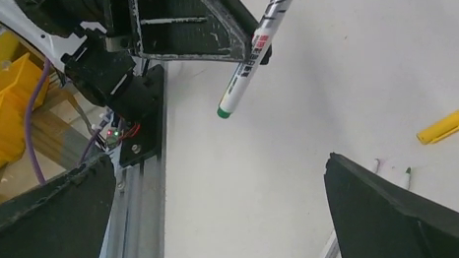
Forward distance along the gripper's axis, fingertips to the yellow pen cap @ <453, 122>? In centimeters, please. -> Close to 12.3 cm.
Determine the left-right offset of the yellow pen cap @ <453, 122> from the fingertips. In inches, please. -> Maybe 7.8 in to the right.
